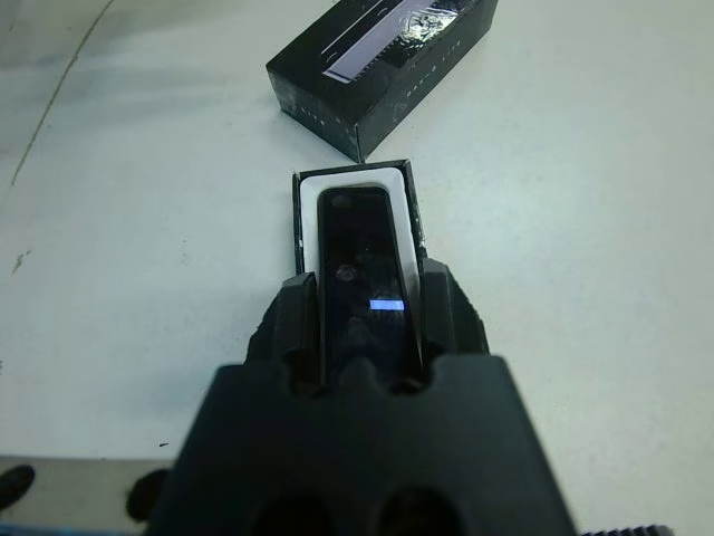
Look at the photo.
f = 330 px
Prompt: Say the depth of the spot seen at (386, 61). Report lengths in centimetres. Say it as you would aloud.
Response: Fourteen centimetres

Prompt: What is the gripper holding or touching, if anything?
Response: The gripper's fingers are around an open box with a dark, glossy, phone-like device in it, though it isn't clear whether they are touching it.

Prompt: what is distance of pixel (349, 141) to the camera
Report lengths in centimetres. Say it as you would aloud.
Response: Fourteen centimetres

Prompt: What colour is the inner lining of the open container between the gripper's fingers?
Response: White

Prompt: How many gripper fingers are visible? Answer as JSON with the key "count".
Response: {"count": 2}

